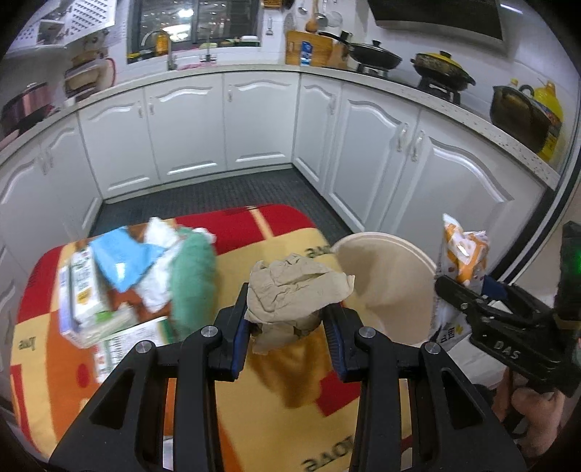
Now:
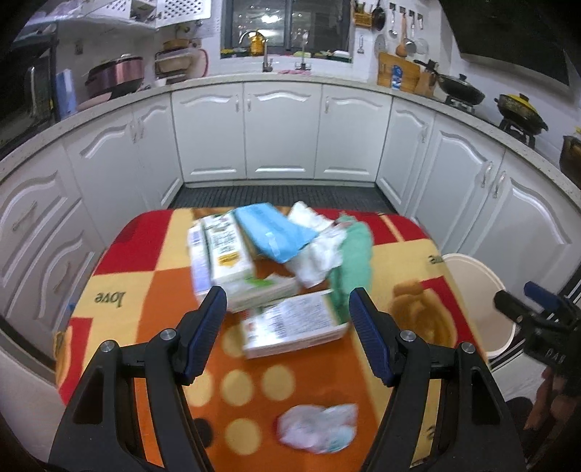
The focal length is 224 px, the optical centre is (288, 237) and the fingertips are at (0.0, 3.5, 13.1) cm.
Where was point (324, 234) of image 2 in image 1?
[167, 252]
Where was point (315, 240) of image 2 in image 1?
[157, 261]
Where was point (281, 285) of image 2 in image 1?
[119, 318]
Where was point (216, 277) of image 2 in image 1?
[77, 315]
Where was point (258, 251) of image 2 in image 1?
[107, 282]
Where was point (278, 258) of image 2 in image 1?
[120, 288]
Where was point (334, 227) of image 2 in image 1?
[178, 241]
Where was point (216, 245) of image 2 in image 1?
[77, 283]
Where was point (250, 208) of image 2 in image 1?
[103, 238]
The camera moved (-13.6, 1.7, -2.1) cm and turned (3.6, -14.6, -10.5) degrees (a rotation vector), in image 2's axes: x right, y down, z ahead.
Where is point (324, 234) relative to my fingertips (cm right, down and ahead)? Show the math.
Match in image 1: (167, 252)
Lens distortion: too large to triangulate
Depth ≈ 30.6 cm
Right of the camera = (x − centre x) × depth ÷ focal length = (324 − 288) × 30.6 ÷ 224 = 4.9 cm
Down from the camera = (y − centre y) × depth ÷ focal length = (234 − 237) × 30.6 ÷ 224 = -0.4 cm
From the fingertips = (right, down, depth) − fingertips = (4.9, -0.4, 30.6) − (0.0, 3.5, 13.1) = (4.9, -3.9, 17.5) cm
Is that point where the fingertips would close? no
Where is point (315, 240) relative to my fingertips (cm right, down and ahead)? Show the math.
Match in image 1: (157, 261)
Lens distortion: too large to triangulate
Depth ≈ 29.5 cm
Right of the camera = (x − centre x) × depth ÷ focal length = (315 − 288) × 29.5 ÷ 224 = 3.6 cm
Down from the camera = (y − centre y) × depth ÷ focal length = (240 − 237) × 29.5 ÷ 224 = 0.4 cm
From the fingertips = (right, down, depth) − fingertips = (3.6, 0.4, 29.5) − (0.0, 3.5, 13.1) = (3.6, -3.1, 16.4) cm
Is that point where the fingertips would close? no
